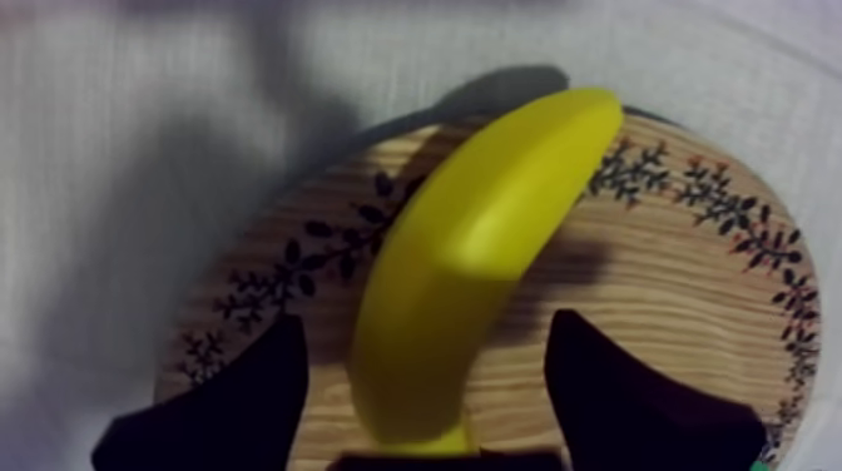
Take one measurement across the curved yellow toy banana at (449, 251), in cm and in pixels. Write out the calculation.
Real span ≈ 3.6 cm
Opposite edges: (392, 226), (517, 281)
Apparent span = √((517 - 392)² + (281 - 226)²) = 137 px
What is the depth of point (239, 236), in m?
0.143
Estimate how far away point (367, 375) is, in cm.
13.3
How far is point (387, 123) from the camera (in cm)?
15.1
